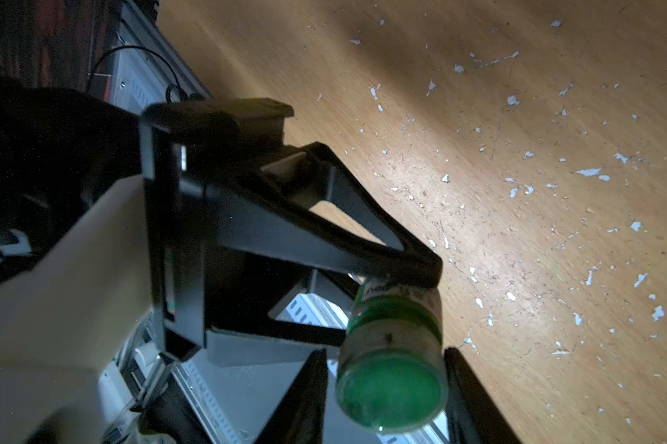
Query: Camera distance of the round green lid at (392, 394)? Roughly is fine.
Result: Roughly 78mm.
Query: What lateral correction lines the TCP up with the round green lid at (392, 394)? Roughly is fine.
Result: Right: 4mm.
